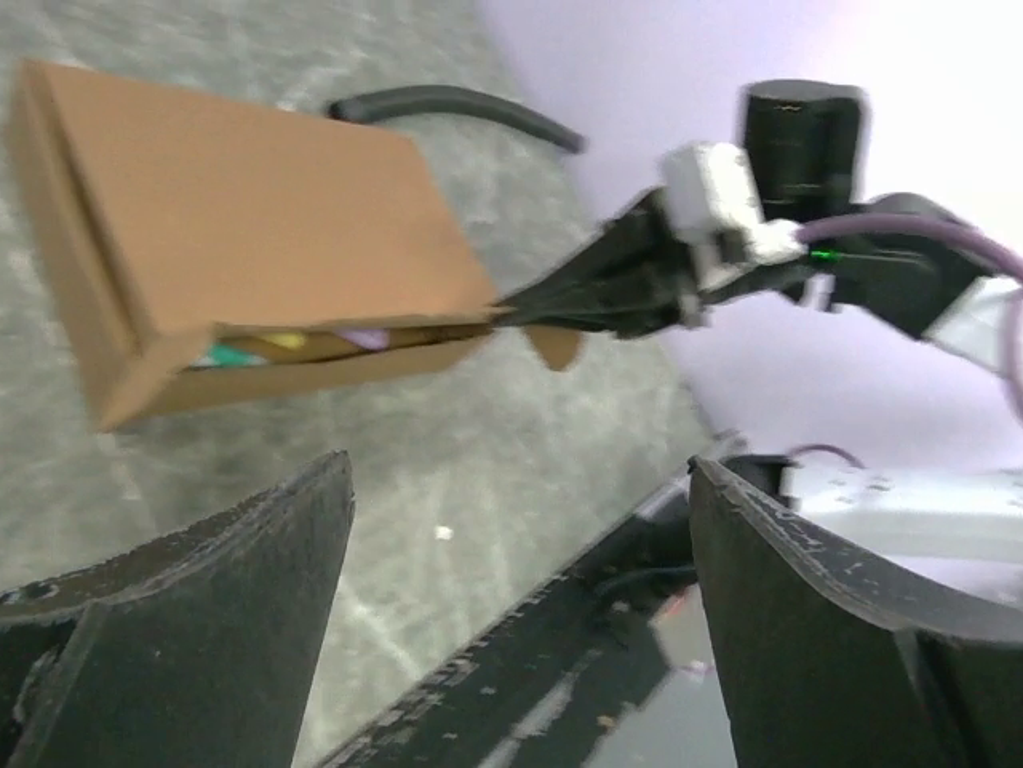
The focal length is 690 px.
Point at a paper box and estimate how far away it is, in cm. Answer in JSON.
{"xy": [242, 223], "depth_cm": 38.4}
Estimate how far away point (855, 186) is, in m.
0.39
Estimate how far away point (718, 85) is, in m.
0.78
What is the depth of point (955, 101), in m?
0.66
